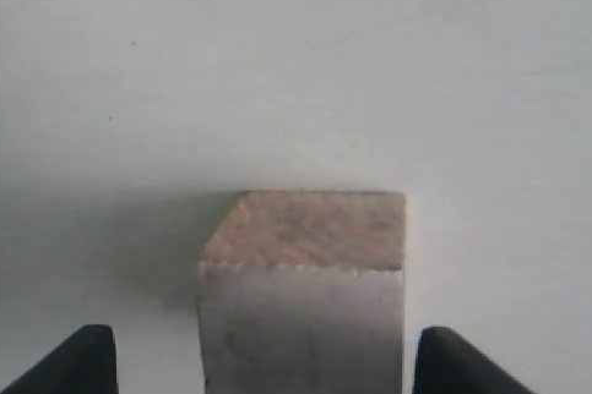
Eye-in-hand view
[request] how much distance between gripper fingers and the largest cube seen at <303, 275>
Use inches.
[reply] 0.9 inches
